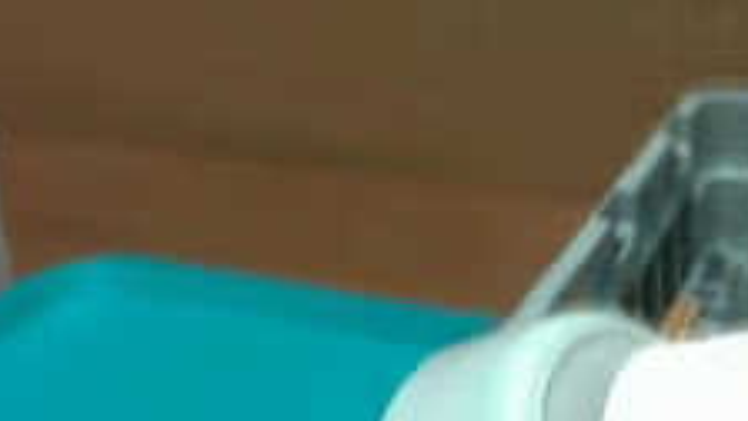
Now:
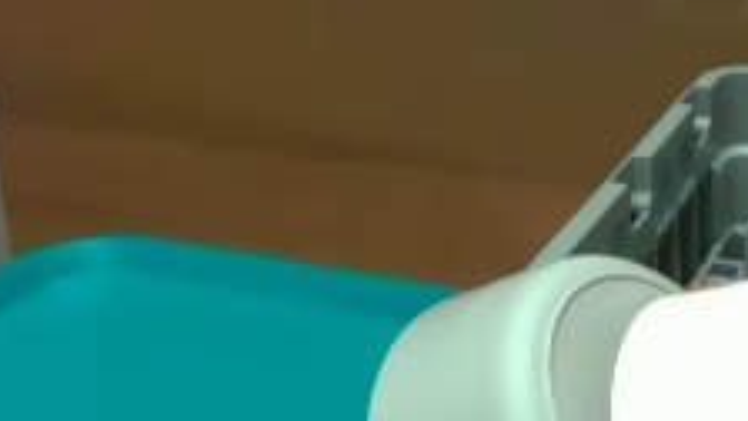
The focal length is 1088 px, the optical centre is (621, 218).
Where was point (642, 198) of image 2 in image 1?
[626, 230]
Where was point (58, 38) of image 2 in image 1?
[47, 52]
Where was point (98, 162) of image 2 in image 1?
[90, 177]
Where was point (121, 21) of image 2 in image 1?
[110, 36]
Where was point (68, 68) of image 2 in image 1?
[57, 81]
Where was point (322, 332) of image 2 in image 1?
[317, 355]
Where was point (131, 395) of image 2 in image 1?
out of view
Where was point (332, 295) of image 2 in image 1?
[326, 318]
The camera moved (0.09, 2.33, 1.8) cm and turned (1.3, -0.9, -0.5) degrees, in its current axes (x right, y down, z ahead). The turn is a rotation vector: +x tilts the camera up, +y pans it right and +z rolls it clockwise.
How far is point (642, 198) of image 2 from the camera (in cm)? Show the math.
Match in image 1: (626, 230)
Lens distortion: small
Without the rotation = (626, 230) rotated by (-1.3, 0.9, 0.5) degrees = (643, 255)
Shift in y = 255 − 198 = 57 px
Pixels from centre = 255 − 218 = 37 px
Depth = (focal length × move down − pixels from centre × move ahead) / shift = (1088 × 2.33 − 37 × 1.8) / 57 = (2535.04 − 66.6) / 57 = 2468.44 / 57 = 43.3 cm
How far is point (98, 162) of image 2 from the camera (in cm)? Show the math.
Match in image 1: (90, 177)
Lens distortion: small
Without the rotation = (90, 177) rotated by (-1.3, 0.9, 0.5) degrees = (112, 197)
Shift in y = 197 − 162 = 35 px
Pixels from centre = 197 − 218 = -21 px
Depth = (focal length × move down − pixels from centre × move ahead) / shift = (1088 × 2.33 − (-21) × 1.8) / 35 = (2535.04 − (-37.8)) / 35 = 2572.84 / 35 = 73.5 cm
